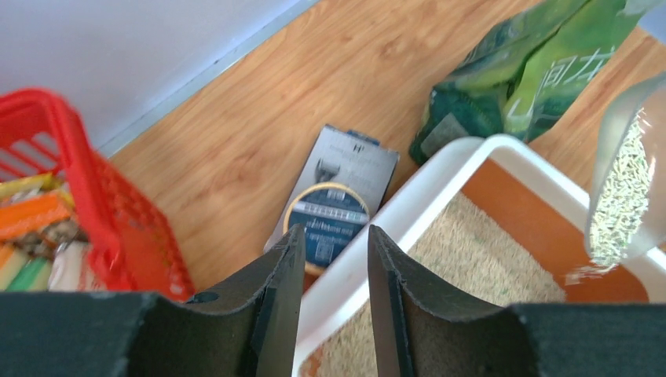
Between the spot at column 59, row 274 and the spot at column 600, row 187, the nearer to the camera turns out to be the spot at column 600, row 187.
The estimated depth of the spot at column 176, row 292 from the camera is 34.5 cm.
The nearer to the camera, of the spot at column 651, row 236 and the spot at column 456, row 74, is the spot at column 651, row 236.
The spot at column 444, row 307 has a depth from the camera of 6.7 cm.
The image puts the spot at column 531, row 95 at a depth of 31.2 cm.
